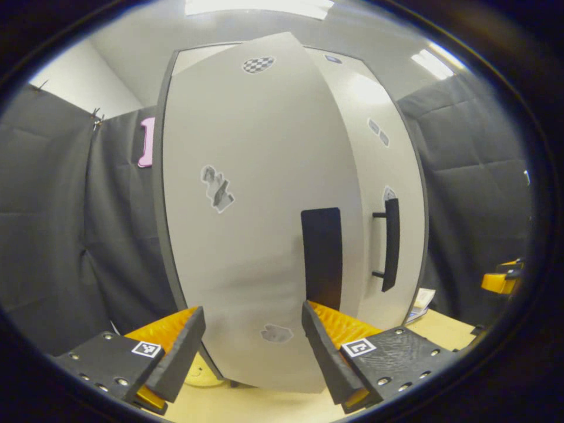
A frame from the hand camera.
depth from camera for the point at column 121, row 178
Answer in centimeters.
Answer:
Estimated at 67.7 cm.
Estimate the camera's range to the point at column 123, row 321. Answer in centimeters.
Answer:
Somewhere near 54.3 cm.
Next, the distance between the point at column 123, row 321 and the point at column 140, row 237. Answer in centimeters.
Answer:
About 56.2 cm, straight-line.
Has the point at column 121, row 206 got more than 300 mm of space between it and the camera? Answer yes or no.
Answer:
Yes
